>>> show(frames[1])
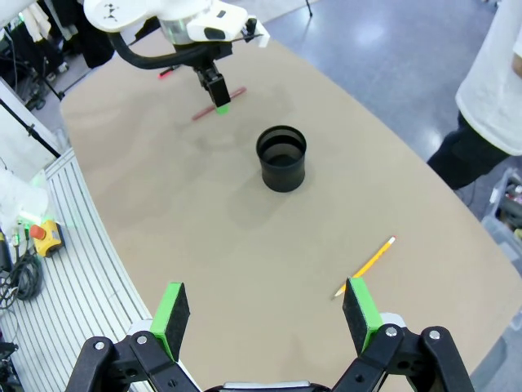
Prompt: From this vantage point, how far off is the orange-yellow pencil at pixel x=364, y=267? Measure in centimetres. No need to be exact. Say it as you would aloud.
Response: Forty-eight centimetres

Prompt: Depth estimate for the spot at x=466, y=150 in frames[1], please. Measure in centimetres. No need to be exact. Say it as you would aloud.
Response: Seventy-nine centimetres

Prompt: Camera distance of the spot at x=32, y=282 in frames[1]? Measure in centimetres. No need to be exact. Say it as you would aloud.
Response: Sixty-five centimetres

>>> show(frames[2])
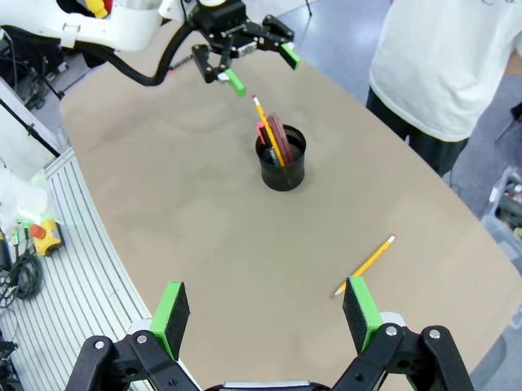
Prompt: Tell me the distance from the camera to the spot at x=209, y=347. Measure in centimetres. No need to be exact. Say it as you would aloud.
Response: Forty-six centimetres

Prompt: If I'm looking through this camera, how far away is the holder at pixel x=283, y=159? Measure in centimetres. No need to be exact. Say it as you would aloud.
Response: Fifty-one centimetres

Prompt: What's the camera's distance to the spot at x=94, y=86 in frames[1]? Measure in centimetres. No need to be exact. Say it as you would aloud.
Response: Seventy-four centimetres

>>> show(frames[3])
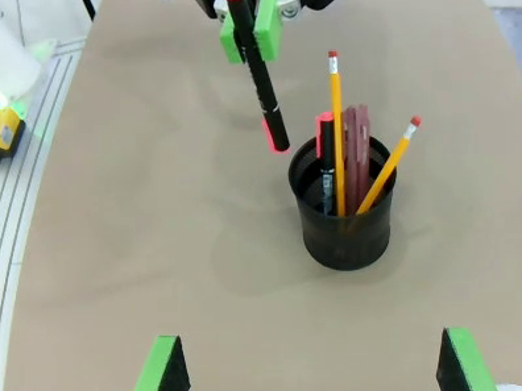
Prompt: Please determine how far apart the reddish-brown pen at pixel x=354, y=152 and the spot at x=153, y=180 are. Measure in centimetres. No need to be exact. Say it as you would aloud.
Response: Twenty-four centimetres

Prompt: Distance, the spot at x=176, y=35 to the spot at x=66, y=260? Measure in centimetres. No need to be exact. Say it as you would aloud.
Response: Thirty-five centimetres

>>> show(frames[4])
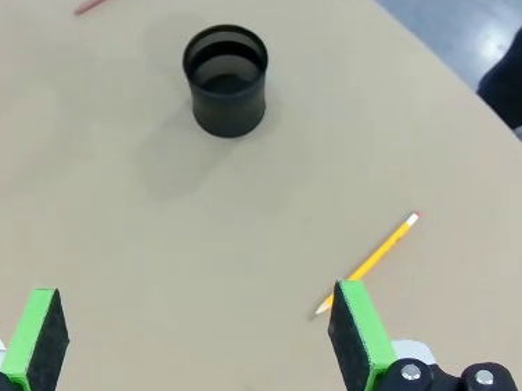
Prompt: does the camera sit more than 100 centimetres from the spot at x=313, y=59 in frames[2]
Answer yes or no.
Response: Yes

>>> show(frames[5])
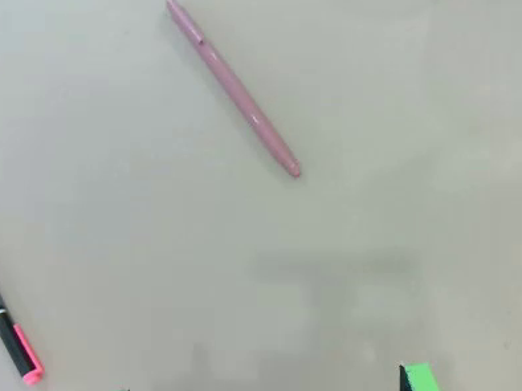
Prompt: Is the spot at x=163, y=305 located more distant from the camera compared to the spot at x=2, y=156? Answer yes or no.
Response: No

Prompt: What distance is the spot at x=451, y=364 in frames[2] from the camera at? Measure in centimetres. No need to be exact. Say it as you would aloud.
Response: Eight centimetres

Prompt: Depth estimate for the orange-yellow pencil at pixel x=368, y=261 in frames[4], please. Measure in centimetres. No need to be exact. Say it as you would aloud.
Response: Fifty-one centimetres

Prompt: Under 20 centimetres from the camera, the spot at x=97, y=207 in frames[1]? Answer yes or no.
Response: No

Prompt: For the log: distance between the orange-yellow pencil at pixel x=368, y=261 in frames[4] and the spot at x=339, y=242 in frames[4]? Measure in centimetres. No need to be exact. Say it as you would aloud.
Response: Four centimetres

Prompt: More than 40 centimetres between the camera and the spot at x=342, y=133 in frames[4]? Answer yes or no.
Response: Yes

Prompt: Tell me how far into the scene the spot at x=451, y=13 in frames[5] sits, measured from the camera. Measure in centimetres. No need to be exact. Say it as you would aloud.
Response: Twenty-seven centimetres

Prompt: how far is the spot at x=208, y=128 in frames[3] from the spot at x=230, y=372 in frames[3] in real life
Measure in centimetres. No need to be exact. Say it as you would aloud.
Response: Twenty-eight centimetres

